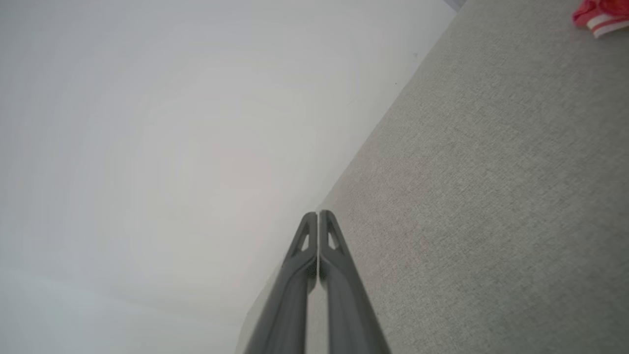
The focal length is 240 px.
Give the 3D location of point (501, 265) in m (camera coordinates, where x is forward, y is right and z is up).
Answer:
(0.151, 0.118, -0.057)

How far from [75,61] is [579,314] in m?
0.69

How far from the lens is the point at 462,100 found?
24.3 cm

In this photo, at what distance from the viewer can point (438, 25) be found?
0.49m

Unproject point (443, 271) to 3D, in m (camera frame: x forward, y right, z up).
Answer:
(0.183, 0.098, -0.073)

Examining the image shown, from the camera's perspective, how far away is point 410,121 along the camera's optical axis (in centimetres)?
31.1

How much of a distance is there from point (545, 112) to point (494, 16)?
172 millimetres

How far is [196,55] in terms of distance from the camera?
444mm

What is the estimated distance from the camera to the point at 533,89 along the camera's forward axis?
17.9 centimetres

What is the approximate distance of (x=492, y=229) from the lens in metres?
0.17

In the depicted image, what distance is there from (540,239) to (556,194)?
0.093 feet

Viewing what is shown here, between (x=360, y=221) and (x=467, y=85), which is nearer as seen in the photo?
(x=467, y=85)

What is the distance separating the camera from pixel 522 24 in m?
0.22

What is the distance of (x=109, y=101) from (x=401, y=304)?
1.934 feet

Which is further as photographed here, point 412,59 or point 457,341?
point 412,59

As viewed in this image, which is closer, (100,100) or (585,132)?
(585,132)

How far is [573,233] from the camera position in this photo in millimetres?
126
